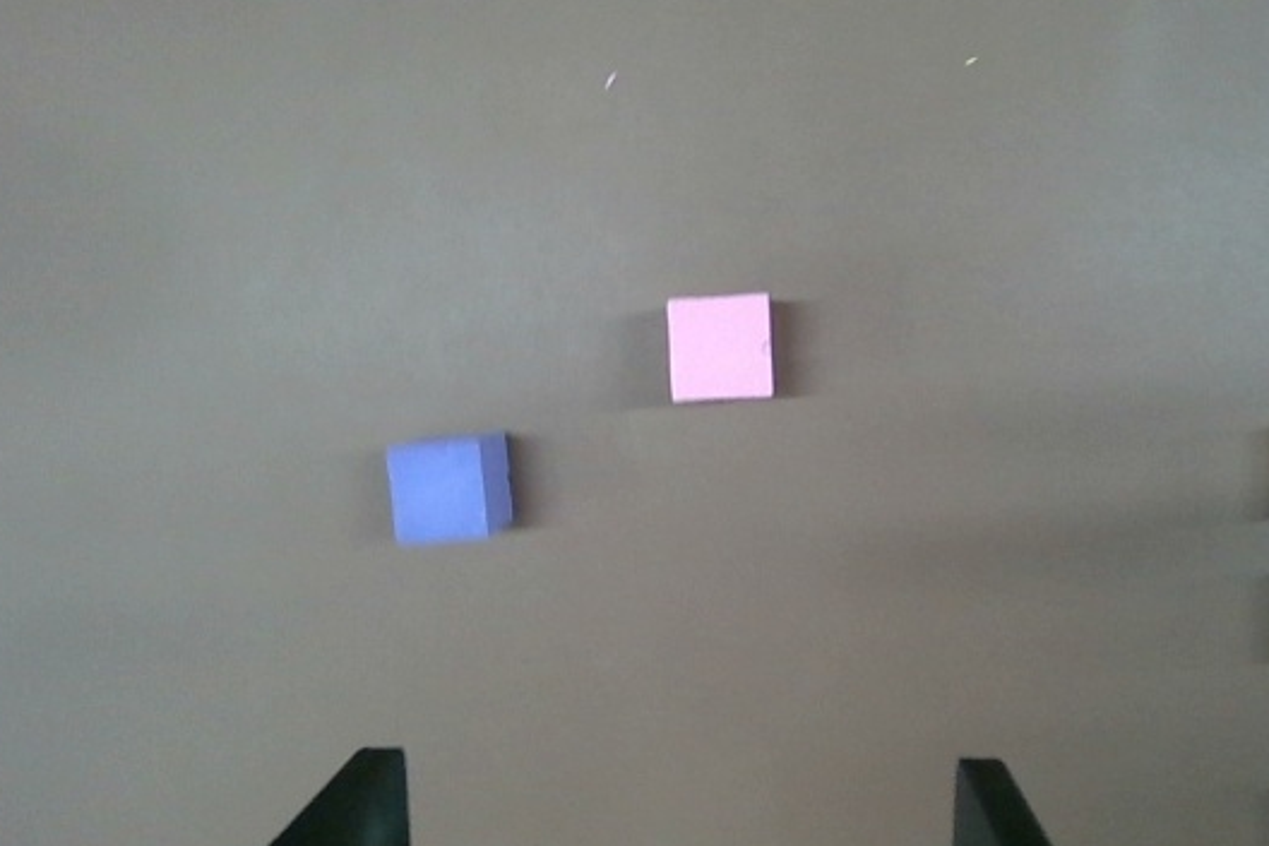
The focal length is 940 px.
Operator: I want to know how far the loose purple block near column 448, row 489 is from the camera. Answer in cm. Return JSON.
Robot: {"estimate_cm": 56.5}
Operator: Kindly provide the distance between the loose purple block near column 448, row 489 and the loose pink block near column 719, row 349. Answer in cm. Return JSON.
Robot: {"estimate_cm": 18.6}
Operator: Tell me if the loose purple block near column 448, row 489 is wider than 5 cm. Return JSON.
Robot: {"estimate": true}
